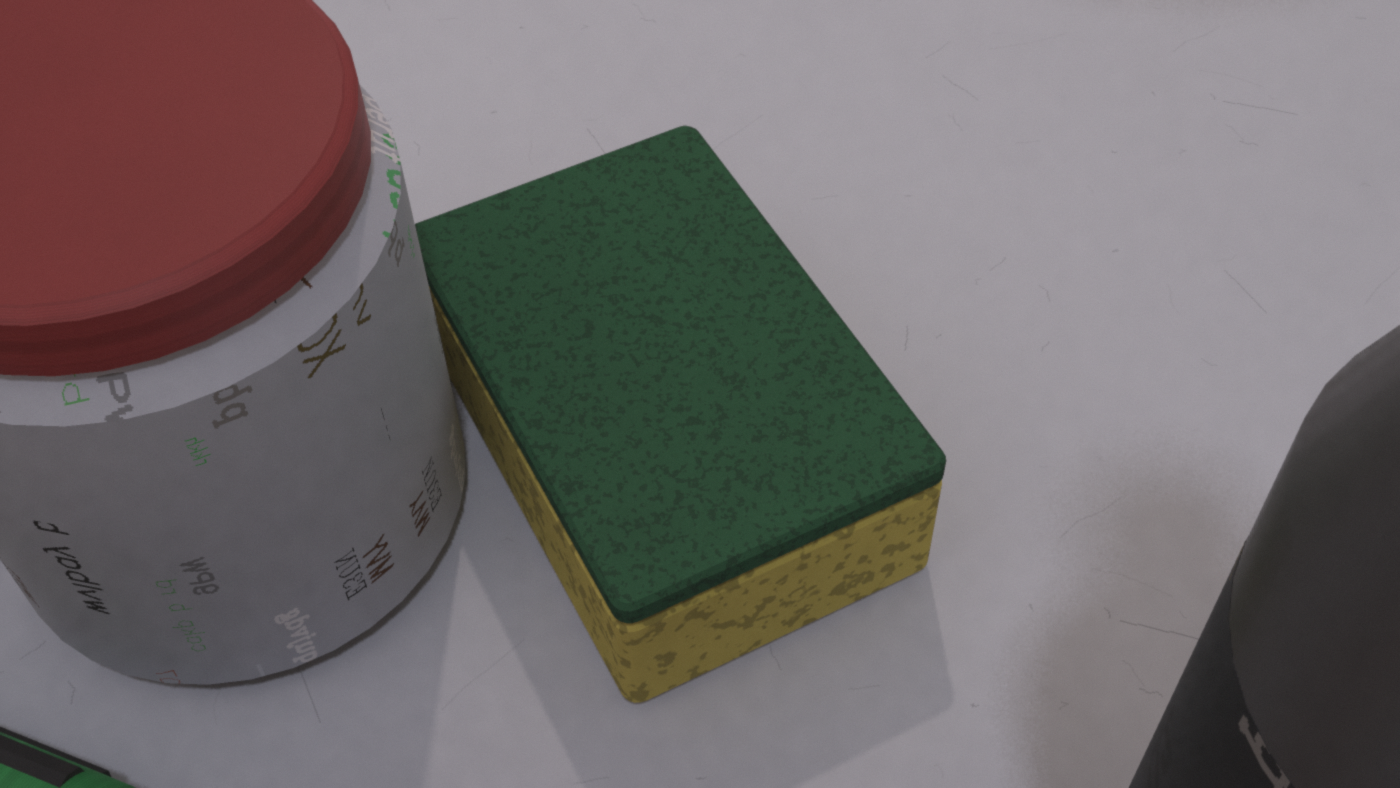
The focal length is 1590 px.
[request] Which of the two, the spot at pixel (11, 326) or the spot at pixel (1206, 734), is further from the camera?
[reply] The spot at pixel (11, 326).
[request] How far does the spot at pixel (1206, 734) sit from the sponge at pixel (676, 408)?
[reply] 13.2 centimeters.
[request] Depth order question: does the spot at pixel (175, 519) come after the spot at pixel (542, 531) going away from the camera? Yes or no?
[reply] No.
